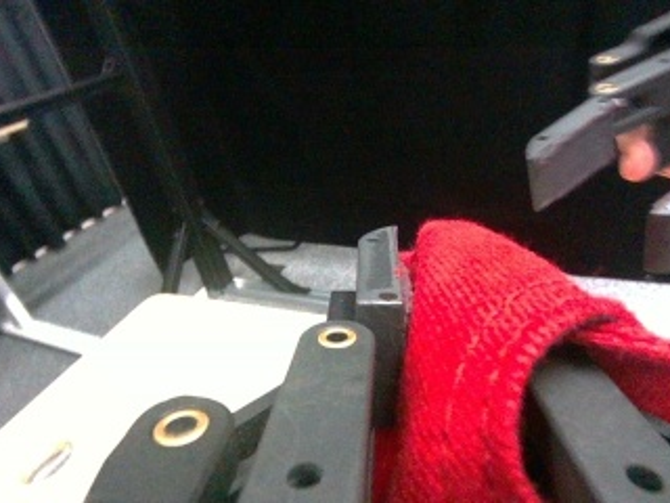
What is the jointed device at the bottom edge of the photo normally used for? It is normally used for grasping and holding objects.
is the spot at pixel (11,464) further away than 80cm from cam
Reply YES or NO. NO
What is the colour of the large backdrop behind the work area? Black.
I want the one farther from the camera, the cloth at (490,346) or the spot at pixel (447,72). the spot at pixel (447,72)
What depth would a depth sensor at the camera report for the spot at pixel (432,53)? 110.1cm
What is the distance between the camera and the spot at pixel (438,162)? 125.7cm
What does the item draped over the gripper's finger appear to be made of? It appears to be made of a knitted fabric, such as wool or a similar yarn.
